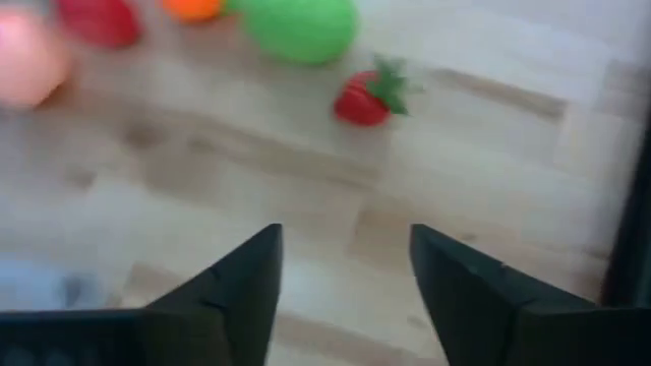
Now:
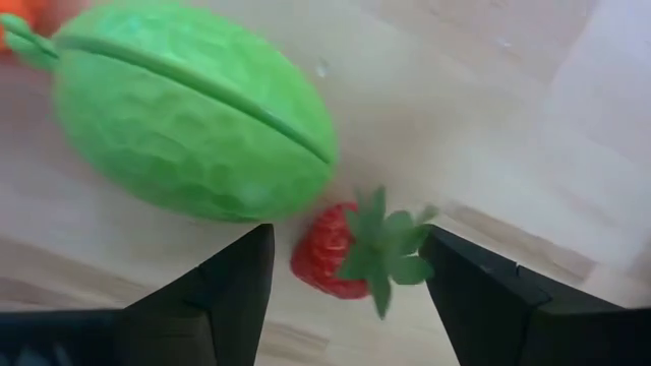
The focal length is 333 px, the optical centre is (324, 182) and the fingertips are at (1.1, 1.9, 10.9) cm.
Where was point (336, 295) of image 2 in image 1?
[364, 124]
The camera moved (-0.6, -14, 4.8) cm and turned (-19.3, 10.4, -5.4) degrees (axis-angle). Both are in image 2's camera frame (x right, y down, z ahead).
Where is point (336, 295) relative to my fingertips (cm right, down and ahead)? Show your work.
Same point in image 1: (364, 124)
Lens distortion: small
Corrected for the turn = (364, 124) rotated by (19.3, -10.4, 5.4) degrees = (316, -1)
Parallax in y = -1 − 295 = -296 px
Pixels from centre = -1 − 182 = -183 px
Depth = (focal length × move down − pixels from centre × move ahead) / parallax = (333 × (-14) − (-183) × 4.8) / (-296) = (-4662 − (-878.4)) / (-296) = -3783.6 / (-296) = 12.8 cm
Right of the camera = (x − centre x) × depth / focal length = (336 − 324) × 12.8 / 333 = 0.5 cm
Down from the camera = (y − centre y) × depth / focal length = (295 − 182) × 12.8 / 333 = 4.3 cm
Offset = (right, down, depth) − fingertips = (0.5, 4.3, 12.8) − (1.1, 1.9, 10.9) = (-0.6, 2.4, 1.9) cm
Between the fingers? no
